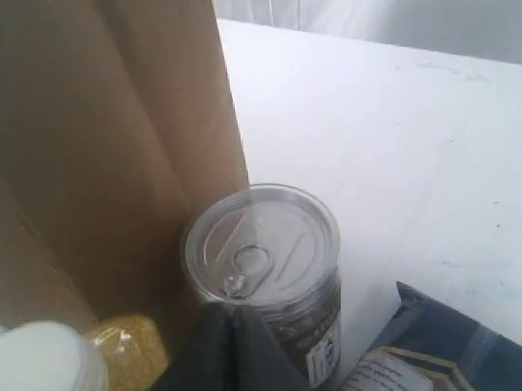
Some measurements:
Compute the lateral displacement of the yellow bottle at <48, 387> from the center of the fingertips. Use inches. No need to be exact. Don't use digits.
=> two inches to the left
Can you confirm the jaws are lined up with the can at <261, 254> to within 0.5 inches? (yes/no)
=> no
If the hand keeps moving straight where it points, how far until the fingertips are level with the can at <261, 254>? Use inches. No need to be exact. Don't use digits.
=> four inches
Find the gripper-frame vertical offset from the pointing axis to the yellow bottle at <48, 387>. Use inches. No need to be exact. Don't use digits.
=> one inch down
